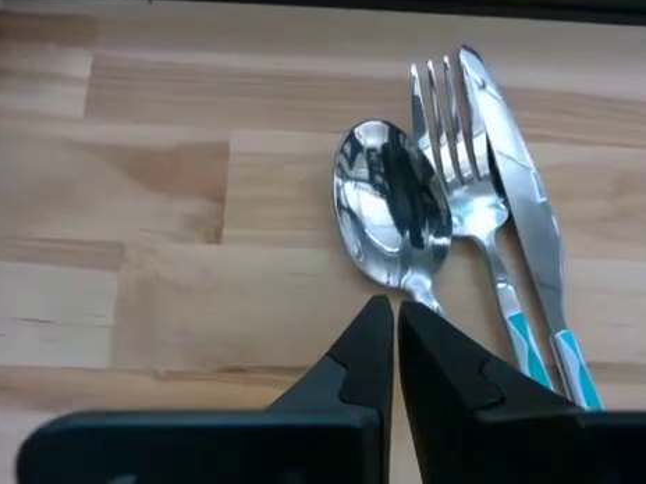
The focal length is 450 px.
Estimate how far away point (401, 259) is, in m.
0.15
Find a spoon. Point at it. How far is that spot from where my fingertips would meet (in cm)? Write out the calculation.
Where the fingertips would meet: pixel (396, 316), depth: about 11.0 cm
Spoon: pixel (390, 212), depth: about 15.2 cm
Forward = object depth - fingertip depth = 15.2 - 11.0 = 4.2 cm
Right of the fingertips: about 0.2 cm
Down from the fingertips: about -2.8 cm
Total distance = sqrt(forward^2 + right^2 + down^2) = sqrt(4.2^2 + 0.2^2 + (-2.8)^2) = 5.1 cm
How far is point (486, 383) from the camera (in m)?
0.07
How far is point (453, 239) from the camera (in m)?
0.16
